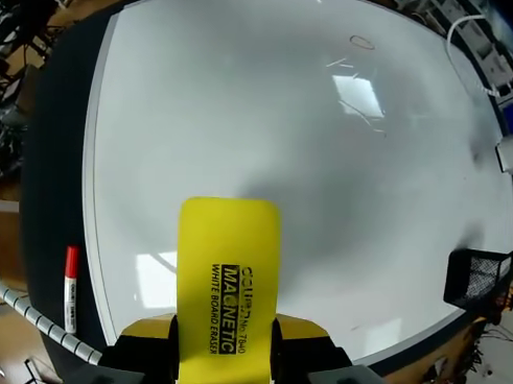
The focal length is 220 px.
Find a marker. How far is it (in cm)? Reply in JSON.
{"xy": [71, 250], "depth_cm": 20.6}
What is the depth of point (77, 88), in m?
0.21
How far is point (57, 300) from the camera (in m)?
0.22
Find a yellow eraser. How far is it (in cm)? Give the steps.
Position in the image: (227, 237)
Edge pixels: (176, 297), (276, 301)
Apparent size = sqrt((276 - 176)^2 + (301 - 297)^2) = 100 px
Physical size ≈ 4.4 cm
Depth = focal length * physical size / apparent size = 220 * 4.4 / 100 = 9.7 cm
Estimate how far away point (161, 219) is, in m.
0.20
